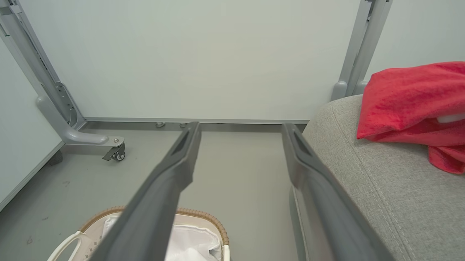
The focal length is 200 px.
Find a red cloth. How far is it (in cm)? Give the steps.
Position in the image: (413, 94)
Edge pixels: (428, 153), (443, 62)
Size in pixels = √((443 − 428)² + (153 − 62)²) = 92 px
Actual size ≈ 11.1 cm
Depth = focal length × actual size ÷ size in pixels = 200 × 11.1 ÷ 92 = 24.1 cm
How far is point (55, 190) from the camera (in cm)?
62.4
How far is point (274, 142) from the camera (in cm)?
75.4
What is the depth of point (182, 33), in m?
0.586
